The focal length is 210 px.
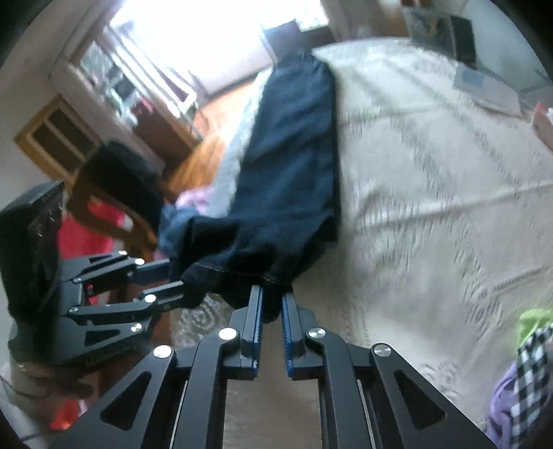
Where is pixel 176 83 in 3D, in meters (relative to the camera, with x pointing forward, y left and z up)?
(3.304, 2.047, 3.184)

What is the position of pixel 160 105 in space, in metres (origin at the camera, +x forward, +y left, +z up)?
(2.147, 1.487, 1.719)

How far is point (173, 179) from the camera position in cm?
257.7

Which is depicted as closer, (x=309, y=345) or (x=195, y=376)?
(x=195, y=376)

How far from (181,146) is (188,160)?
24.8cm

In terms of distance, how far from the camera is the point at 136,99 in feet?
6.47

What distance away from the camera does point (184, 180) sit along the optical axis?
2393mm

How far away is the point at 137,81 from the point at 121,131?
0.72m

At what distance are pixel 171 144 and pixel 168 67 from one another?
7.887 feet

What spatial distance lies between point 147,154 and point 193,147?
2.349 feet

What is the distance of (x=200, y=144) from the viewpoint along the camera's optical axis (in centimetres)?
275.5

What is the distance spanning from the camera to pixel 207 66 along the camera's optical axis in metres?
3.25

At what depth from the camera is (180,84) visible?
132.96 inches

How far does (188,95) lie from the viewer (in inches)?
140.62

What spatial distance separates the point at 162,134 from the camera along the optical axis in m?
2.45

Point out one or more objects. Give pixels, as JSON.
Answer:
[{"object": "wooden chair", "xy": [114, 207]}, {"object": "jeans", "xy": [294, 155]}]
